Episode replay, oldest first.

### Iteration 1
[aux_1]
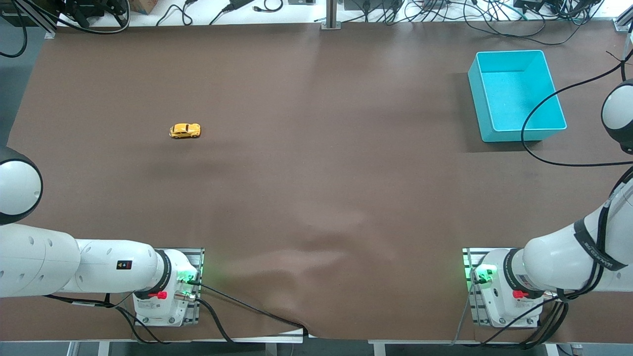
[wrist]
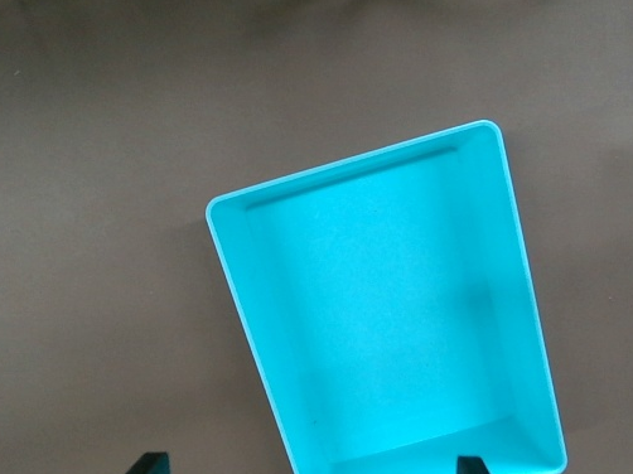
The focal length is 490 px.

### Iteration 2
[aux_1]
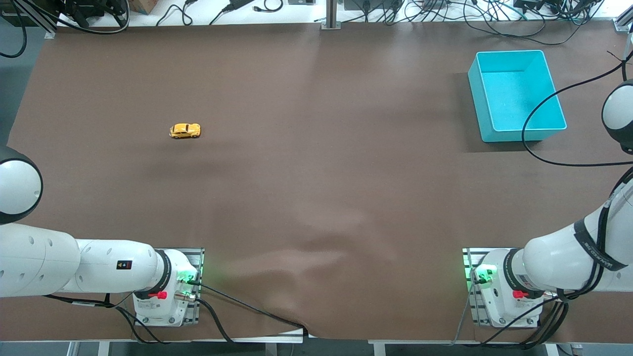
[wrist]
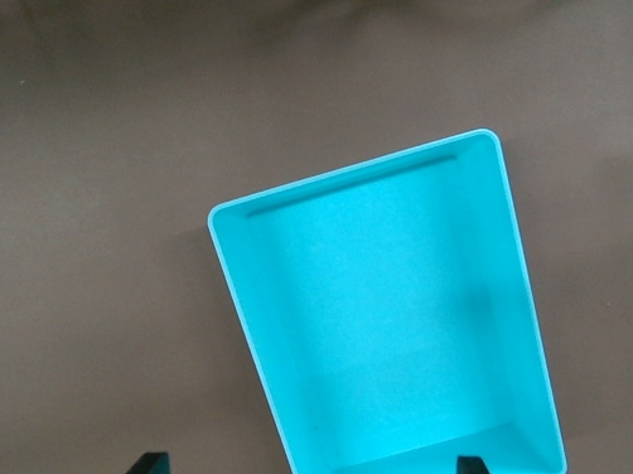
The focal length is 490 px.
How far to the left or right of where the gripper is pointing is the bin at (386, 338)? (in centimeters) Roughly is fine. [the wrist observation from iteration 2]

Right: 5 cm.

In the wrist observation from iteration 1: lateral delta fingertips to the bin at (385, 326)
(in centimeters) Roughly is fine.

Right: 5 cm.

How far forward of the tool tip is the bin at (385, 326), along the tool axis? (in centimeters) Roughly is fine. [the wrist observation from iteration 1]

Around 34 cm.

